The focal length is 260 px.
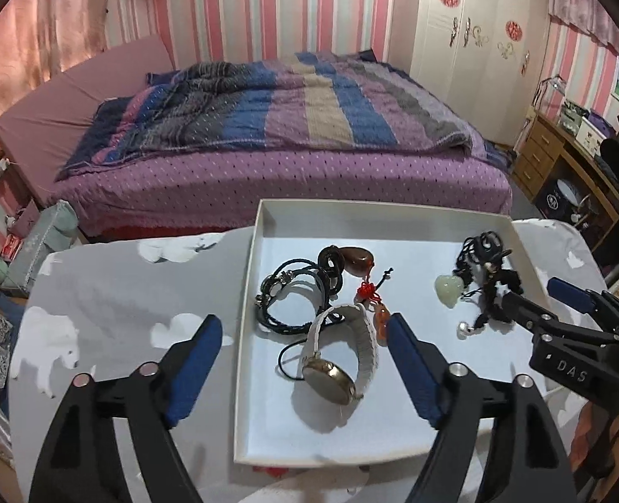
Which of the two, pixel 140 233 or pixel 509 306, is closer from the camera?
pixel 509 306

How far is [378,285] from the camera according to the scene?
242mm

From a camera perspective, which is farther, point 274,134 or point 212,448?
point 274,134

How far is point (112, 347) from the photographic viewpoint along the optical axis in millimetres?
184

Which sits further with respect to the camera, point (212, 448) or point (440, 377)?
point (212, 448)

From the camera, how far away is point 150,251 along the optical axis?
9.97 inches

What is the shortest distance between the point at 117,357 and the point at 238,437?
0.144 metres

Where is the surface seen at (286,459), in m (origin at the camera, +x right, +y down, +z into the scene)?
(-0.015, 0.148, 0.139)

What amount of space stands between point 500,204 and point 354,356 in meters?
1.144

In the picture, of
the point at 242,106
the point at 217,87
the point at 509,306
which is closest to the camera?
the point at 509,306

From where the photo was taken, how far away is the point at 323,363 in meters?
0.160

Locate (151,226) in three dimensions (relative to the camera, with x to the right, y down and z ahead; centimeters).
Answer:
(-65.1, -10.4, 92.2)

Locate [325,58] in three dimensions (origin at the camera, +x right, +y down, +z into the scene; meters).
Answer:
(0.149, -1.651, 1.759)

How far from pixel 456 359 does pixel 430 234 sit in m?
0.145

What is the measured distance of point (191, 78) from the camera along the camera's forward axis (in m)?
1.197

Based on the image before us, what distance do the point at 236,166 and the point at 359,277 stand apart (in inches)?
28.32

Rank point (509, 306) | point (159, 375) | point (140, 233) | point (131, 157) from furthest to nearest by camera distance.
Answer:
1. point (140, 233)
2. point (131, 157)
3. point (509, 306)
4. point (159, 375)

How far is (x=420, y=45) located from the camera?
1431 millimetres

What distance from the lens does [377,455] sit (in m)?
0.149

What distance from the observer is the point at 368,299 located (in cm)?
23.0

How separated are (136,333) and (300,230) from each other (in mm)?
200

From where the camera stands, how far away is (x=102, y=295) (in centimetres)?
21.3

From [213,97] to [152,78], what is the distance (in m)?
0.985
